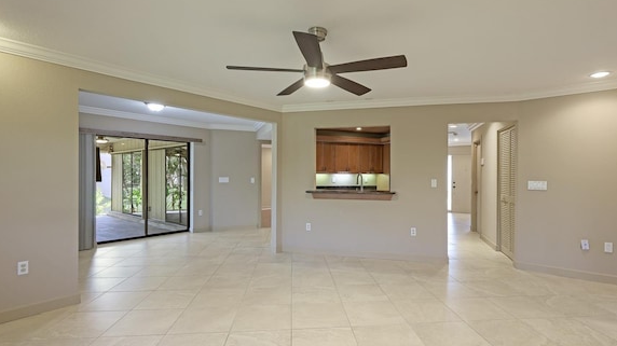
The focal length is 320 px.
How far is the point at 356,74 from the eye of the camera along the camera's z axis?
3608 mm

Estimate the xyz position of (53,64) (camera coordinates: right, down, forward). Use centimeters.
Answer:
(-238, -102, 315)

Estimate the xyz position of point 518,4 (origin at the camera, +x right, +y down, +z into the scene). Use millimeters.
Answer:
(1390, -1112, 2090)

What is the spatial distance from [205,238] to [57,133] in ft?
12.6

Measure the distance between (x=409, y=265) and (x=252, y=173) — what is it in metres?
4.51

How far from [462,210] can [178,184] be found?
8839 millimetres

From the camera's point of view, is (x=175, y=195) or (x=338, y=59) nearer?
(x=338, y=59)

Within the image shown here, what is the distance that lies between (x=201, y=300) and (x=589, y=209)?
4.65 m

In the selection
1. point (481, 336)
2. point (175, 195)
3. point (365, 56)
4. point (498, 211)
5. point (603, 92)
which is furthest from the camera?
point (175, 195)

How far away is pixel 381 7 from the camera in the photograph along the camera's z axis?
2.16m

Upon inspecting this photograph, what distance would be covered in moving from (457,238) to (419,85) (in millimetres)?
3894

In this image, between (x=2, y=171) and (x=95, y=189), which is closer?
(x=2, y=171)

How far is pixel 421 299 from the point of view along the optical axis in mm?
3283

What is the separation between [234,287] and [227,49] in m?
2.55

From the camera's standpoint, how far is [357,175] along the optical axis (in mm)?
8054

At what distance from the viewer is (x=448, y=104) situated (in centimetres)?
457

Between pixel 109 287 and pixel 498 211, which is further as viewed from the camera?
pixel 498 211

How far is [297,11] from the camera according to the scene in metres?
2.25

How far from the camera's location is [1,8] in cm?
236

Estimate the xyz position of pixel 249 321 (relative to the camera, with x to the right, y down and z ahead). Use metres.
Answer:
(-0.51, 1.30, 2.83)

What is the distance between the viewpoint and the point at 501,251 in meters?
5.26

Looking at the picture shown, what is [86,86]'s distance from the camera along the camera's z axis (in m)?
3.34

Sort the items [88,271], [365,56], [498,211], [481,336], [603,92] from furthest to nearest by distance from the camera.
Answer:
[498,211] → [88,271] → [603,92] → [365,56] → [481,336]
